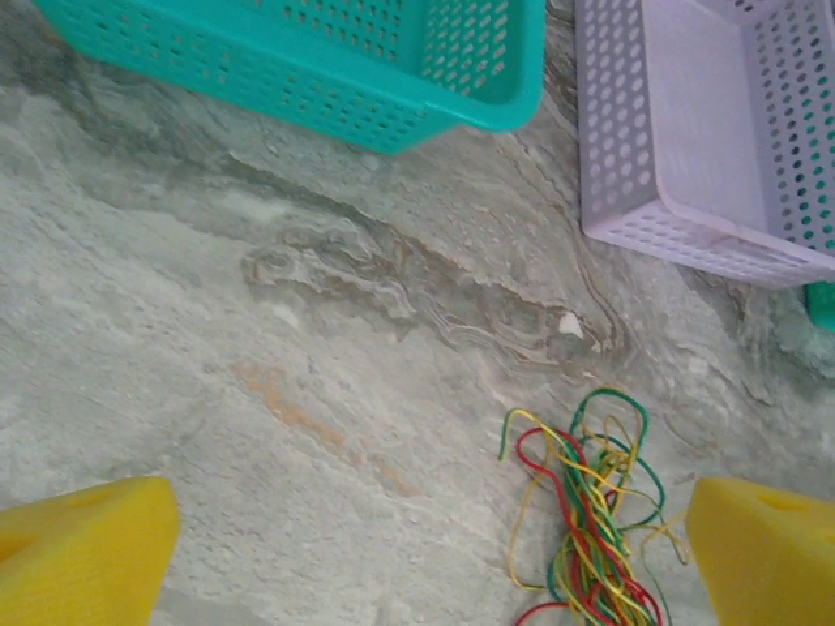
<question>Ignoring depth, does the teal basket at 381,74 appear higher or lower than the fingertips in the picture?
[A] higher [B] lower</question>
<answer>[A]</answer>
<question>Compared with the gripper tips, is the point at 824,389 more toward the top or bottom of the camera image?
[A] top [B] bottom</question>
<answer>[A]</answer>
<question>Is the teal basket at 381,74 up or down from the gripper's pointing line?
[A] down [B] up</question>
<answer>[B]</answer>
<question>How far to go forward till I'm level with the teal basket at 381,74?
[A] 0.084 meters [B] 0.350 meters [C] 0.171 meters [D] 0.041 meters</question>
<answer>[C]</answer>
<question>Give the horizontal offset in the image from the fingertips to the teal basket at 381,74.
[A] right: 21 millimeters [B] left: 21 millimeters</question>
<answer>[B]</answer>
